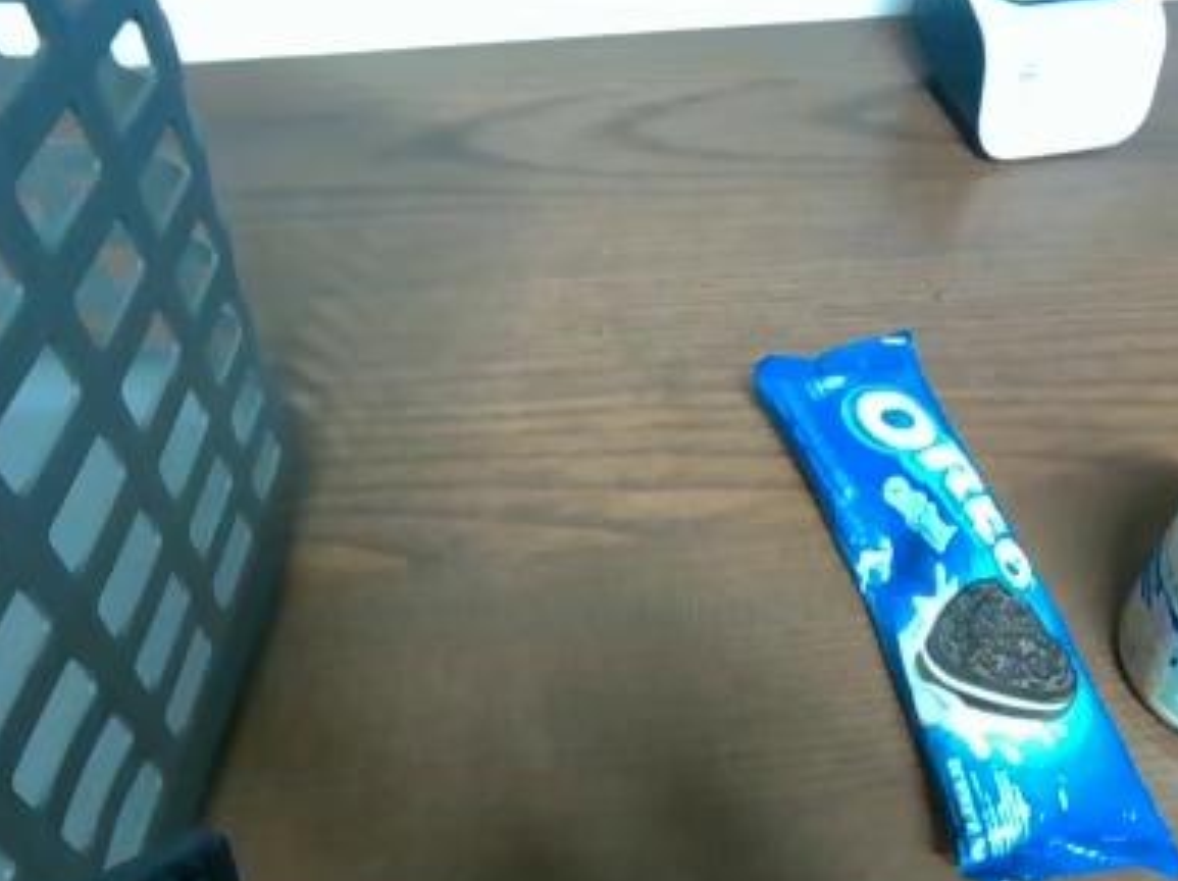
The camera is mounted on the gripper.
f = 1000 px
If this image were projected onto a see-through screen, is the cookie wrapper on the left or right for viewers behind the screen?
left
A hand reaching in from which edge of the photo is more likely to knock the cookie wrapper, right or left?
right
